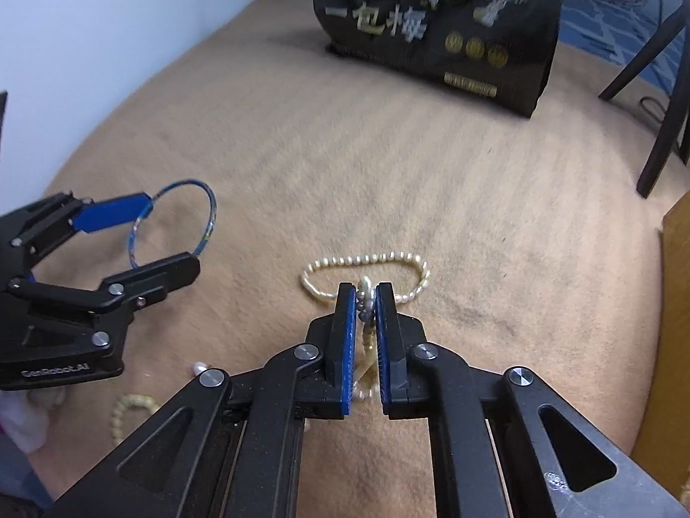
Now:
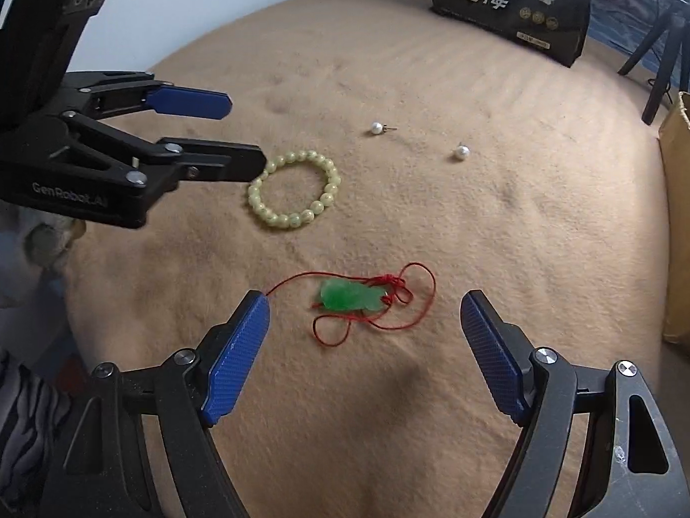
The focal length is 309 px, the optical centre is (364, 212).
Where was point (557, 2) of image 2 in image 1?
[504, 21]
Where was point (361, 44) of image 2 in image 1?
[212, 159]
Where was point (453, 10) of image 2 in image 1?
[355, 47]
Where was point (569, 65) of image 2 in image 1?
[529, 114]
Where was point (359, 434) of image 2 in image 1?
out of view
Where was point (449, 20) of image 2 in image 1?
[348, 67]
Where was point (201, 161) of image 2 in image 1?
moved
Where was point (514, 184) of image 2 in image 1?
[378, 464]
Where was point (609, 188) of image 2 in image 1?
hidden
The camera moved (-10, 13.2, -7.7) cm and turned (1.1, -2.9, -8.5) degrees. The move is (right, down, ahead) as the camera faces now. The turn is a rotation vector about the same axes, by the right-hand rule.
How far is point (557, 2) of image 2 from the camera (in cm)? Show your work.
Same point in image 1: (504, 21)
Lens distortion: too large to triangulate
Depth by eye ≈ 25.0 cm
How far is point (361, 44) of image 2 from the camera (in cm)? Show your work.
Same point in image 1: (212, 159)
Lens distortion: too large to triangulate
Depth by eye ≈ 30.7 cm
